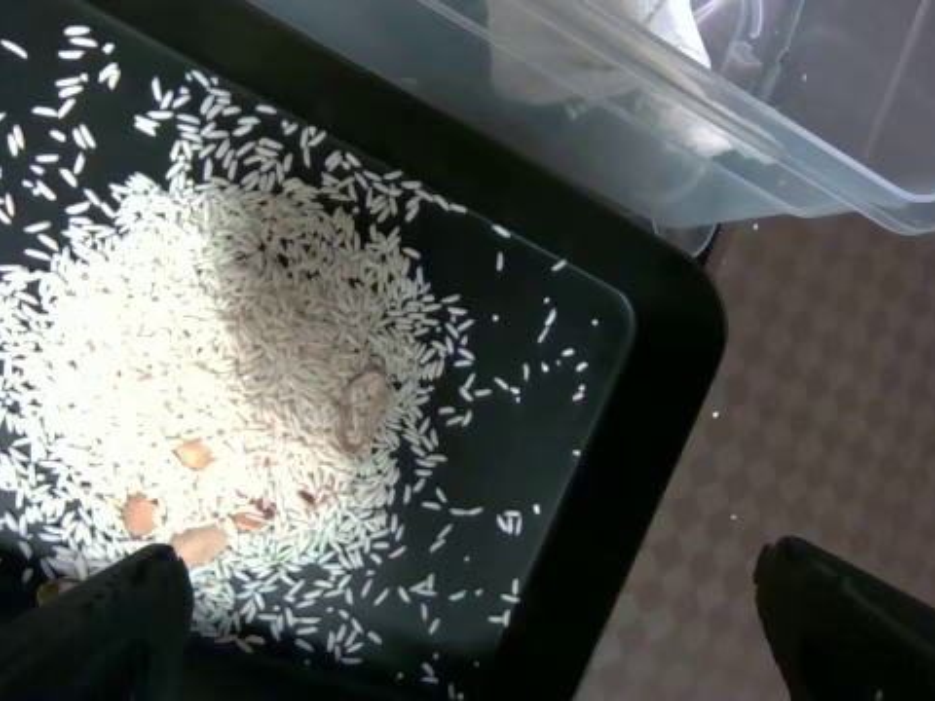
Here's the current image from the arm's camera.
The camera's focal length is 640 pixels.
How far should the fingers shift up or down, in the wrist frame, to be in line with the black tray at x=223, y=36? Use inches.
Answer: 2.9 inches up.
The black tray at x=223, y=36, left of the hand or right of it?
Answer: Left.
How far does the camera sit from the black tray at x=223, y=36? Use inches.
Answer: 7.2 inches.
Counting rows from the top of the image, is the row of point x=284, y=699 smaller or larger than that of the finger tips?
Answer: Larger.
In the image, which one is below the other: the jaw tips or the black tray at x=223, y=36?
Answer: The jaw tips.
